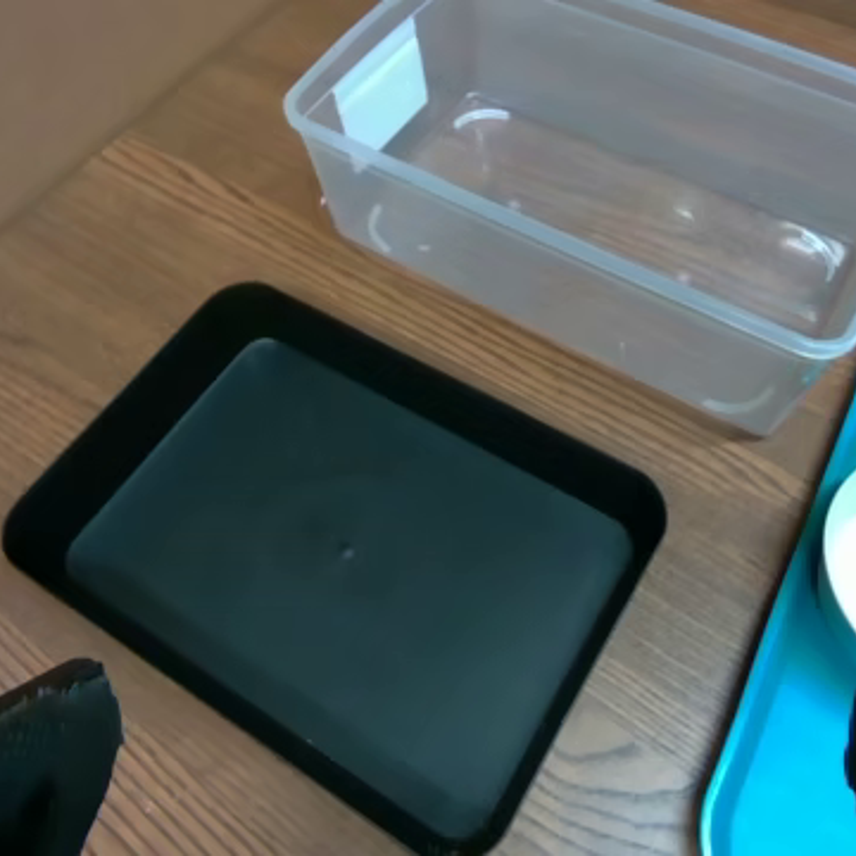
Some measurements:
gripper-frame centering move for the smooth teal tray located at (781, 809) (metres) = 0.126 to the right, 0.216 down
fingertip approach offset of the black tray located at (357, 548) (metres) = 0.253
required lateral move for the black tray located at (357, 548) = left
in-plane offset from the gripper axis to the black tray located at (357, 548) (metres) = 0.065 to the left, 0.153 down
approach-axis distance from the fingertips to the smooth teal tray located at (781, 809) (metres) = 0.151
